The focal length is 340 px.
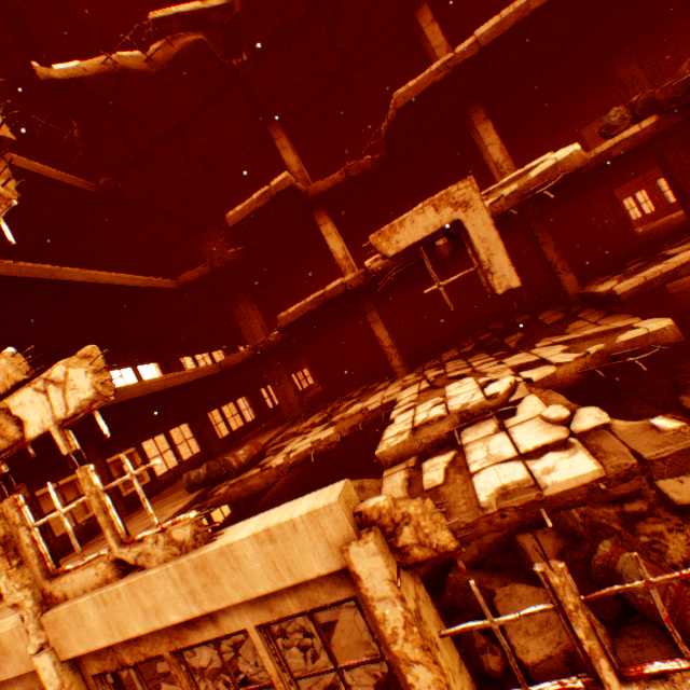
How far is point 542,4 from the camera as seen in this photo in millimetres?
6914

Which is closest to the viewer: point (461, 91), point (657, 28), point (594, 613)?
point (594, 613)

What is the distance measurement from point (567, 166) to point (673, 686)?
668 cm

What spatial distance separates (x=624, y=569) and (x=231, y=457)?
7.34m

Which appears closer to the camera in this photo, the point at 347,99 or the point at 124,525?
the point at 124,525

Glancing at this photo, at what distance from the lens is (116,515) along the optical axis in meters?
4.50

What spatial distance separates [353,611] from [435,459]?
357 centimetres

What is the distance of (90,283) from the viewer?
8250mm

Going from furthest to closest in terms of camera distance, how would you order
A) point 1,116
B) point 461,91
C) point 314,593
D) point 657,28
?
point 657,28 → point 461,91 → point 1,116 → point 314,593

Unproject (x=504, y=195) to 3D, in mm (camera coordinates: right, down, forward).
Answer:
(2598, -2440, 5637)

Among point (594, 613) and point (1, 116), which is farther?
point (1, 116)

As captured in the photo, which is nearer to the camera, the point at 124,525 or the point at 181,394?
the point at 124,525

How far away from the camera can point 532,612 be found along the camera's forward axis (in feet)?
10.8

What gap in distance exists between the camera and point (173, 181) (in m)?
10.8

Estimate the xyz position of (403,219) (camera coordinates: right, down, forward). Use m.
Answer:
(0.88, -1.88, 5.16)

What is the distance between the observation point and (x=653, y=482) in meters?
5.13

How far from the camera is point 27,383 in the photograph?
471 centimetres

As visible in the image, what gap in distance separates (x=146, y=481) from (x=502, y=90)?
34465mm

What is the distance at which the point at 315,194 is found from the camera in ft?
31.8

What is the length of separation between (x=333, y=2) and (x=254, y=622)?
1185cm

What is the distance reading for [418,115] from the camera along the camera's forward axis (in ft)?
28.1

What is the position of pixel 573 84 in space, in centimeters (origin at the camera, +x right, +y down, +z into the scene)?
(732, -836, 1108)

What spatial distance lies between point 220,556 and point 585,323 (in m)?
8.44
